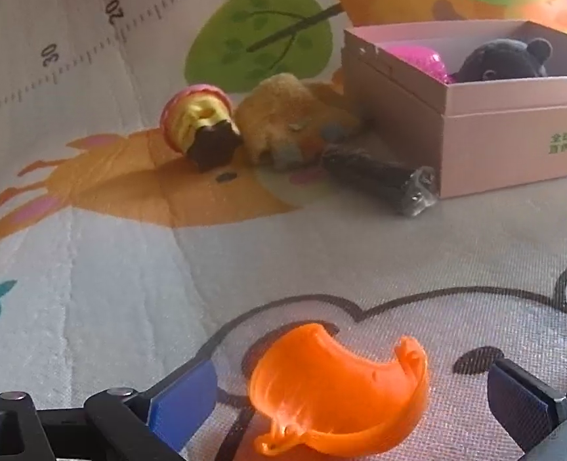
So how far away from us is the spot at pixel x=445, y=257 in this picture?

0.230 meters

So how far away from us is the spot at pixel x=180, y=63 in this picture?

0.513 meters

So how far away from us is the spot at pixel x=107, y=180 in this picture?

0.340 meters

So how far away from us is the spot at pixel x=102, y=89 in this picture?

0.518 meters

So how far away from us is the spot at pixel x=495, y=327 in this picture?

0.186 meters

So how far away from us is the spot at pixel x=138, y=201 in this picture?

0.313 meters

